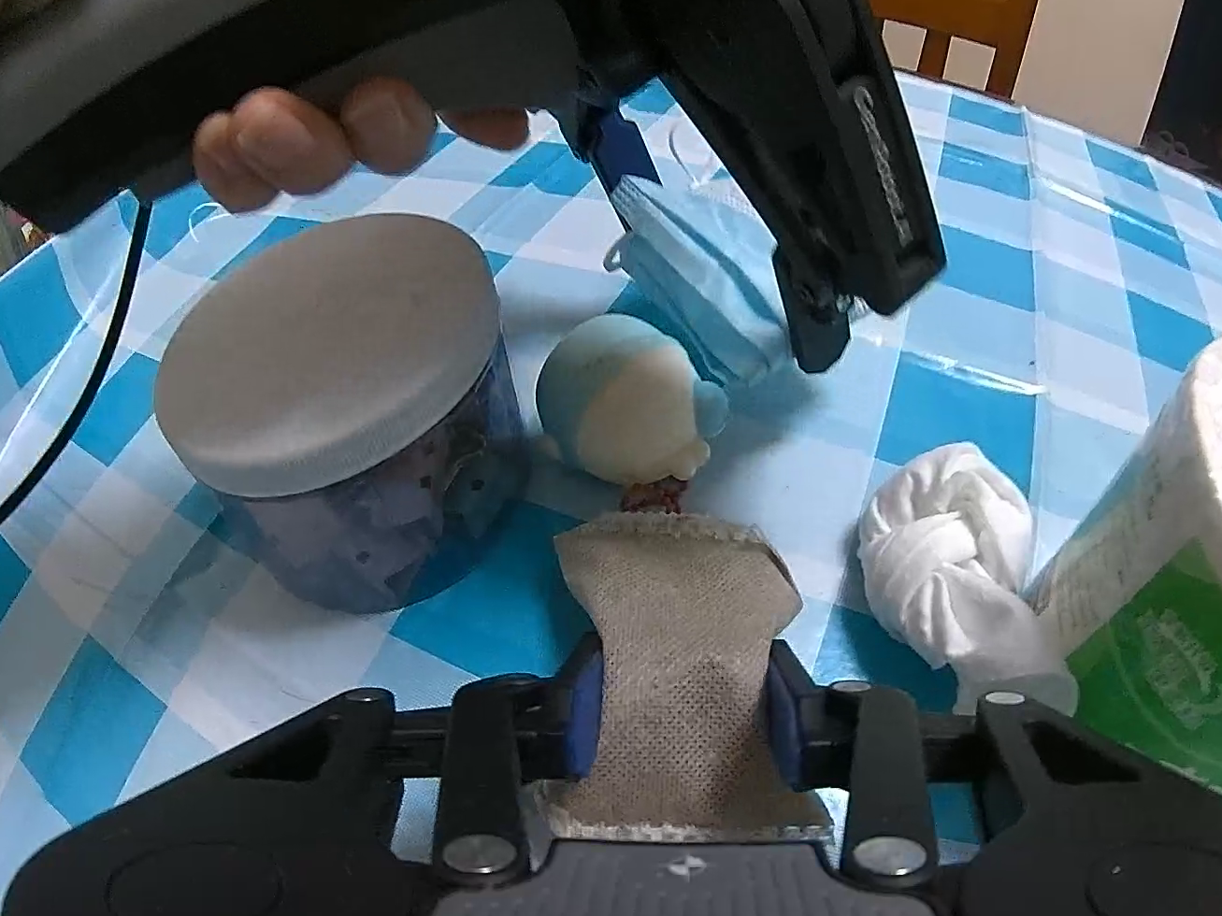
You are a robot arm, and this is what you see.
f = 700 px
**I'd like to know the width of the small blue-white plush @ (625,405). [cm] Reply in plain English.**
Measured across, the small blue-white plush @ (625,405) comes to 5.1 centimetres.

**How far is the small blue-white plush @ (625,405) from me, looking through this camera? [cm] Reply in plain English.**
The small blue-white plush @ (625,405) sits 18.2 centimetres from the camera.

